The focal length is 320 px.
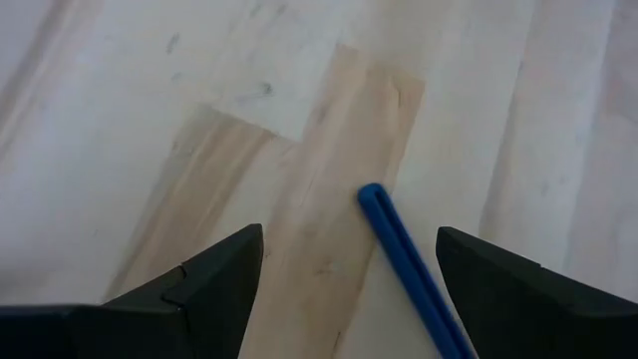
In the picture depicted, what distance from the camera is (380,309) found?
13.1 centimetres

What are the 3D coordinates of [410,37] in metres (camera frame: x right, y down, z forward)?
(0.041, -0.067, 0.149)

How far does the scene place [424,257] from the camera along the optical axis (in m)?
0.14

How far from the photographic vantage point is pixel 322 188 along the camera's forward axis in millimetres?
131

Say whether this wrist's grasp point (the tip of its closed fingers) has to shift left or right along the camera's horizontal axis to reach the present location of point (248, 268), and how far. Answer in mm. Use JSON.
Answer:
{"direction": "left", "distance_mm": 30}

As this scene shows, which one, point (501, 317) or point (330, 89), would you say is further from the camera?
point (330, 89)

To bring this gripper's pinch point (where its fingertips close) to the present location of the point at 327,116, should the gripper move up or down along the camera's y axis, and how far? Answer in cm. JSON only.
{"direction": "up", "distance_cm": 4.7}

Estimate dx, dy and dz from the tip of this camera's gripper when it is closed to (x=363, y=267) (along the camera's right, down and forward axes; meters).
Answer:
(0.007, 0.016, 0.022)

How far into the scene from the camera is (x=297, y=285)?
0.12 m

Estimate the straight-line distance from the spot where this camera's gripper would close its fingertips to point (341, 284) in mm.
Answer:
29

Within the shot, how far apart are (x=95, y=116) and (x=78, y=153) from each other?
1.4cm

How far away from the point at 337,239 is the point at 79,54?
0.12 m

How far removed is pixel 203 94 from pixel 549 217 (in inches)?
6.55

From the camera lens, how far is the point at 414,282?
0.13 m

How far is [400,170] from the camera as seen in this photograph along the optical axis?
140mm

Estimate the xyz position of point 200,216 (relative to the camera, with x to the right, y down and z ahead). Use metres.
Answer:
(-0.045, 0.013, 0.120)

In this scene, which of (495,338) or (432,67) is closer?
(495,338)

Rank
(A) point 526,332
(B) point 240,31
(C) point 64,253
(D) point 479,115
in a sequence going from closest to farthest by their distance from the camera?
1. (A) point 526,332
2. (C) point 64,253
3. (B) point 240,31
4. (D) point 479,115

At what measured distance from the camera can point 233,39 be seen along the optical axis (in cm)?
13.0

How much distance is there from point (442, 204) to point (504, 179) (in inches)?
1.42

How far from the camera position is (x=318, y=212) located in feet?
0.43

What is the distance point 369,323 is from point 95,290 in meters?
0.10

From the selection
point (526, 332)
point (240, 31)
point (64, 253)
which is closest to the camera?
point (526, 332)

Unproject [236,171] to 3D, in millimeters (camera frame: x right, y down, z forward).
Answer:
(-33, -4, 125)

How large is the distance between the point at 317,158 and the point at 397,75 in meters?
0.05

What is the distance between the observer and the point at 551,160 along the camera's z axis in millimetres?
158
